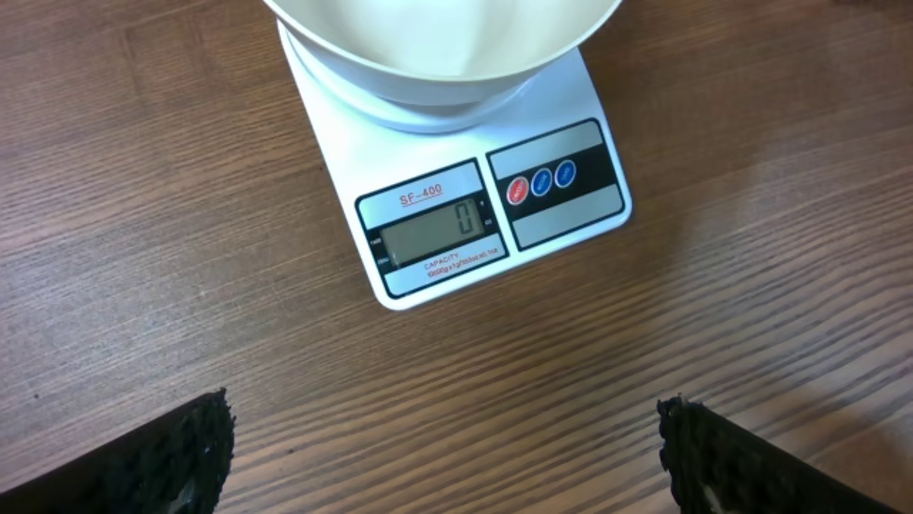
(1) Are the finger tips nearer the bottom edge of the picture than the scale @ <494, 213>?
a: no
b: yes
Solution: b: yes
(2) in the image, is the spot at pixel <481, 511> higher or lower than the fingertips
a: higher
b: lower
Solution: b: lower
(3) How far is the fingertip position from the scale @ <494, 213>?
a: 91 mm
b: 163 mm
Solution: b: 163 mm
